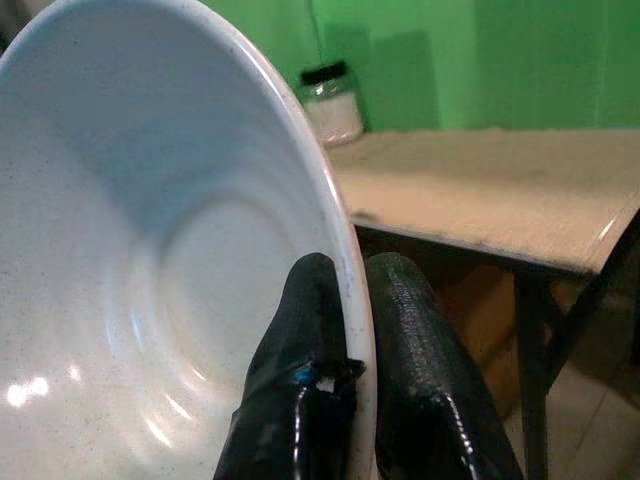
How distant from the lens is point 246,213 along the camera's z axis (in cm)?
11.9

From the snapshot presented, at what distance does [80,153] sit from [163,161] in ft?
0.10

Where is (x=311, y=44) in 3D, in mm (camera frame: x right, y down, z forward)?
(-22, -394, 827)

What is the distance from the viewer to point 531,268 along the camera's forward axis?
335 millimetres

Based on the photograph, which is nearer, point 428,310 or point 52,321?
point 428,310

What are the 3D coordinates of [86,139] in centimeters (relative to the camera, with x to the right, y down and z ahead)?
(-7.7, -3.2, 13.1)

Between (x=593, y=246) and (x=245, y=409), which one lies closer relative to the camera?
(x=245, y=409)

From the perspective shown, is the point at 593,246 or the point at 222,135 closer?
the point at 222,135

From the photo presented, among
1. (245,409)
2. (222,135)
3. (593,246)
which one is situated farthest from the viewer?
(593,246)

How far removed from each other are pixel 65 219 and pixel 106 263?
0.02 m

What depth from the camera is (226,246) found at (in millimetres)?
126

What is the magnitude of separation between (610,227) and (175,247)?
0.37 meters

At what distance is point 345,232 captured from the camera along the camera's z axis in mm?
64

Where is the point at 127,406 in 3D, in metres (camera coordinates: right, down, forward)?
(-0.069, 0.060, 0.143)

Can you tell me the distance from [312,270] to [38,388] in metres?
0.13

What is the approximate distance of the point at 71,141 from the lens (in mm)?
131

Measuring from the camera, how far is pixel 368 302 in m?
0.06

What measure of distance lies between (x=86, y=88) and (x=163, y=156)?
2.8cm

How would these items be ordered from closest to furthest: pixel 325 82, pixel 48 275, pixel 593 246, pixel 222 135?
1. pixel 222 135
2. pixel 48 275
3. pixel 593 246
4. pixel 325 82

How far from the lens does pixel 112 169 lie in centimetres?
13.6

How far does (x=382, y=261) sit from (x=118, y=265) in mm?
110

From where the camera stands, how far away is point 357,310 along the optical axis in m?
0.06

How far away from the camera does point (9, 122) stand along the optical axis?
0.410 ft
